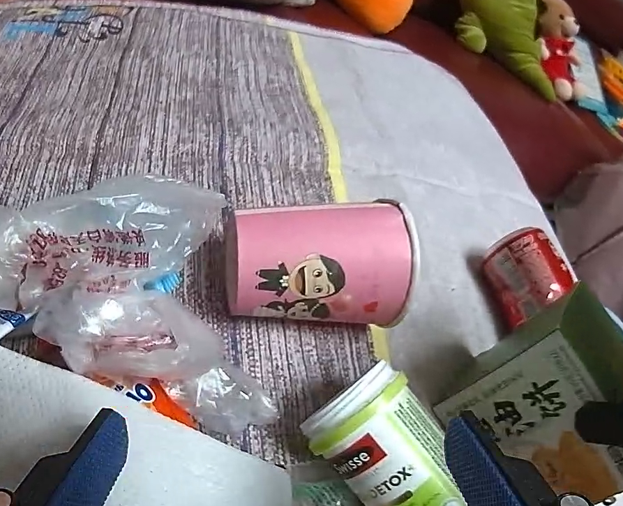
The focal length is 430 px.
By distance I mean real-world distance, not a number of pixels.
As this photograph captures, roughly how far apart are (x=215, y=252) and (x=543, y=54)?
1.194 meters

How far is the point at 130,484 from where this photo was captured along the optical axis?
0.112 meters

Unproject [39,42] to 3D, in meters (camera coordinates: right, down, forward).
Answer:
(-0.242, -0.203, 0.303)

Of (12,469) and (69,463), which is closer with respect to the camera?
(69,463)

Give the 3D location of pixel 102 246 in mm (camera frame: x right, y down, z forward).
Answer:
(-70, -4, 134)

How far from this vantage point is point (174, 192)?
0.500 ft

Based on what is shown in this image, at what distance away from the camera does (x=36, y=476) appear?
0.069m

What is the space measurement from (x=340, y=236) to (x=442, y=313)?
11.6 cm

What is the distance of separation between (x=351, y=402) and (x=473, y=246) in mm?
209

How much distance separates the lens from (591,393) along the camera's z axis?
152mm

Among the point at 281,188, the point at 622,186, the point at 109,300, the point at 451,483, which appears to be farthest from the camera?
the point at 622,186

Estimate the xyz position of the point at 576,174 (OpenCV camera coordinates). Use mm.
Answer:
(513, -164, 709)

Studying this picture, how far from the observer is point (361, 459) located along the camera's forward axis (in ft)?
0.525

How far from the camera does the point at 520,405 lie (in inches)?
7.12

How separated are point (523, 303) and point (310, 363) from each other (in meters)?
0.154

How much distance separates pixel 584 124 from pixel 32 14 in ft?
3.776

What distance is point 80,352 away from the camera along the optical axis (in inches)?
5.10

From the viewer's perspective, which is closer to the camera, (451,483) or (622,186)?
(451,483)

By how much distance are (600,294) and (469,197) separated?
38.5cm

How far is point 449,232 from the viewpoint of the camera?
0.324 m

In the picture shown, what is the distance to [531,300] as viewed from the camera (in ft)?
0.855

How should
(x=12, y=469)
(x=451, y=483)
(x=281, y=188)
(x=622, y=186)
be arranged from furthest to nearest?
(x=622, y=186)
(x=281, y=188)
(x=451, y=483)
(x=12, y=469)

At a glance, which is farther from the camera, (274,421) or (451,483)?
(274,421)
